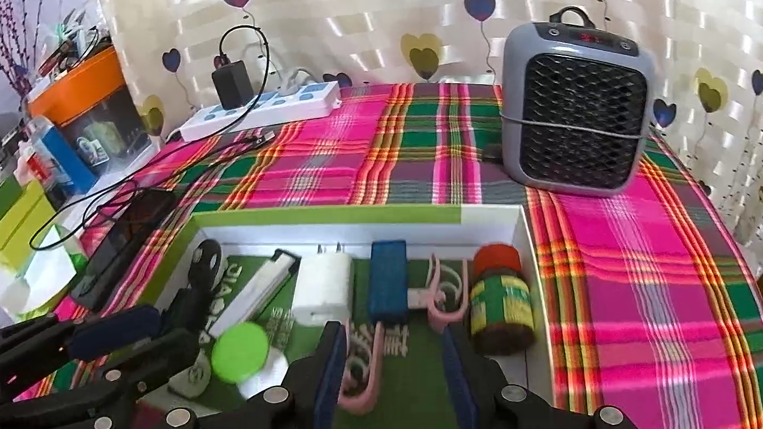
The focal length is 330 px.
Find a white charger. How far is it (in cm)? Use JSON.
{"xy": [323, 288], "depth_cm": 18.0}
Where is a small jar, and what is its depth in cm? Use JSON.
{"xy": [501, 299], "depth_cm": 15.0}
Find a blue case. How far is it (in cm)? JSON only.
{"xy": [389, 280], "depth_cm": 18.5}
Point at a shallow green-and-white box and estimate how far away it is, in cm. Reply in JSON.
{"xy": [339, 215], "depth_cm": 20.9}
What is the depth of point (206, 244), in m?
0.213
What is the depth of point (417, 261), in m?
0.211
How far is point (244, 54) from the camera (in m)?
0.434
